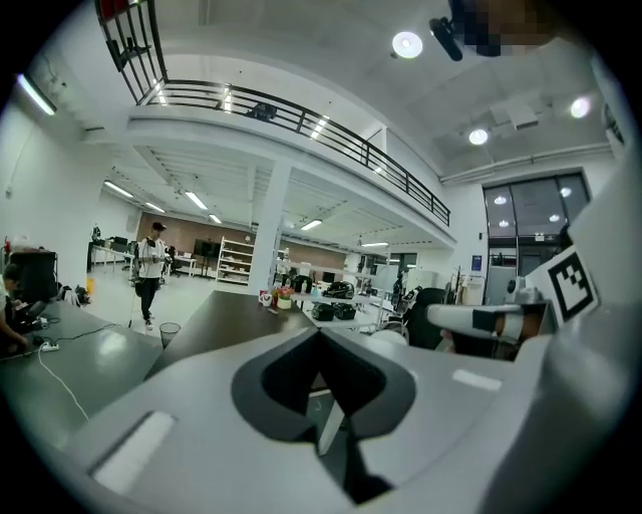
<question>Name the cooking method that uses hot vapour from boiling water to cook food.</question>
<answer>Steaming.</answer>
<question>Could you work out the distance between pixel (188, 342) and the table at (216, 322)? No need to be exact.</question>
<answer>25 cm.</answer>
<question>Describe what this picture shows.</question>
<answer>A fisheye view from a gripper shows a bright, two-level workspace with tables, shelves, a railed balcony, and a person standing on the left.</answer>
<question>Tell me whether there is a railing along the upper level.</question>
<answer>Yes, a dark railing.</answer>
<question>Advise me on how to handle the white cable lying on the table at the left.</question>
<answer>Hold it gently by its plug end and avoid yanking or sharply bending it.</answer>
